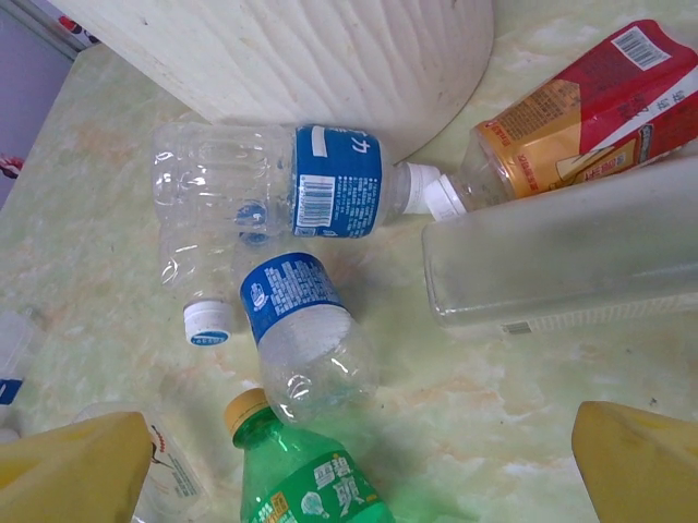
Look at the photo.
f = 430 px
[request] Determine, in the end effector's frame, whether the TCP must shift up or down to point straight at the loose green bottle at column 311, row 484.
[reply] down
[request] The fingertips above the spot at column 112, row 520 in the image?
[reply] yes
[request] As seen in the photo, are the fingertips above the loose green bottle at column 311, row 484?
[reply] yes
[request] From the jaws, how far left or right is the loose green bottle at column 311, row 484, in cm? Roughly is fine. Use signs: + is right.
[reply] -2
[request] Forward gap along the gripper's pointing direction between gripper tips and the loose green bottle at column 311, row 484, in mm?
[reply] 61
